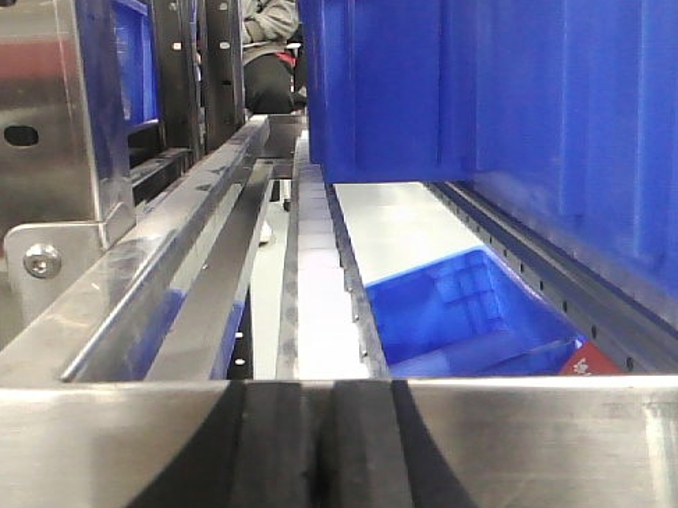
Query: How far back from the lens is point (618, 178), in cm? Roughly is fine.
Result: 29 centimeters
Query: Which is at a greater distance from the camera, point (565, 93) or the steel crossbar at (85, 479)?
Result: point (565, 93)
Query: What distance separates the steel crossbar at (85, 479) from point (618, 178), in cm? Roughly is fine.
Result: 23 centimeters
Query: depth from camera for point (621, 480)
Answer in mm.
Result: 167 millimeters
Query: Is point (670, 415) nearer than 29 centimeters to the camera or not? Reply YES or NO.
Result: YES
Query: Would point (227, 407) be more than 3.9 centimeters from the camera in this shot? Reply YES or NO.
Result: YES
